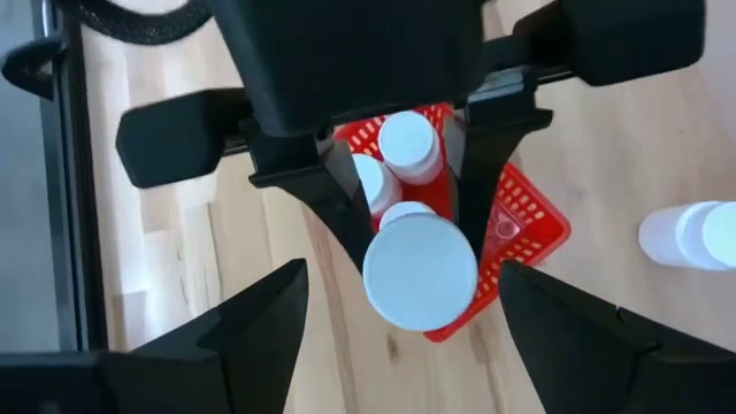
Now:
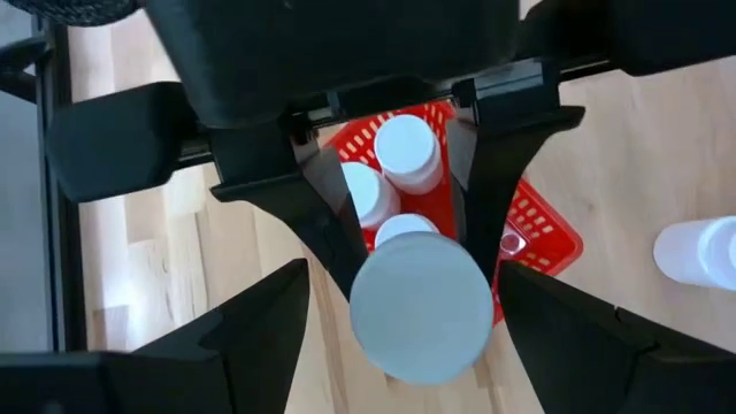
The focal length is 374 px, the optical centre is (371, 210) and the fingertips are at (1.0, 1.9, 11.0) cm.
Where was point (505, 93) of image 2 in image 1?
[491, 98]
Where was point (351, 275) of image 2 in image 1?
[362, 249]
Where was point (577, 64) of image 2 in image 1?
[550, 73]
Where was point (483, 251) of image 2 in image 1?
[477, 229]
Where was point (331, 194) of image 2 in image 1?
[346, 182]
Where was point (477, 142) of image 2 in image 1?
[466, 140]
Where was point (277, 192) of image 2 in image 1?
[302, 180]
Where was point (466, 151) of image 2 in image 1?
[461, 143]
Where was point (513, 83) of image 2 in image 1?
[498, 89]
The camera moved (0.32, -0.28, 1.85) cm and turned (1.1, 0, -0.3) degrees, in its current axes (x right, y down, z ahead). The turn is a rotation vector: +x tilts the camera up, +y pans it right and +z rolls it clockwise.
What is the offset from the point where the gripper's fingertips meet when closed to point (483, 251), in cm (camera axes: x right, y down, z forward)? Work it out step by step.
Same point in image 1: (477, 229)
Lens distortion: small
With the camera's turn undone = (477, 229) rotated by (-1.1, 0, 0.3) degrees = (477, 237)
Shift in y = 237 - 251 = -14 px
Pixels from centre = 237 - 210 = 27 px
Depth = (focal length * move down - pixels from centre * move ahead) / shift = (374 * (-0.28) - 27 * 1.85) / (-14) = (-104.72 - 49.95) / (-14) = -154.67 / (-14) = 11.0 cm
Right of the camera = (x - centre x) * depth / focal length = (483 - 371) * 11.0 / 374 = 3.3 cm
Down from the camera = (y - centre y) * depth / focal length = (251 - 210) * 11.0 / 374 = 1.2 cm
From the fingertips = (right, down, depth) - fingertips = (3.3, 1.2, 11.0) - (1.0, 1.9, 11.0) = (2.3, -0.7, 0.0) cm
Between the fingers? maybe
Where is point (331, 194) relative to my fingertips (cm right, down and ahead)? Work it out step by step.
Same point in image 1: (346, 182)
Lens distortion: small
With the camera's turn undone = (346, 182) rotated by (-1.1, 0, 0.3) degrees = (346, 189)
Shift in x = 346 - 331 = 15 px
Pixels from centre = 346 - 371 = -25 px
Depth = (focal length * move right - pixels from centre * move ahead) / shift = (374 * 0.32 - (-25) * 1.85) / 15 = (119.68 - (-46.25)) / 15 = 165.93 / 15 = 11.1 cm
Right of the camera = (x - centre x) * depth / focal length = (331 - 371) * 11.1 / 374 = -1.2 cm
Down from the camera = (y - centre y) * depth / focal length = (194 - 210) * 11.1 / 374 = -0.5 cm
From the fingertips = (right, down, depth) - fingertips = (-1.2, -0.5, 11.1) - (1.0, 1.9, 11.0) = (-2.2, -2.4, 0.1) cm
Between the fingers? no
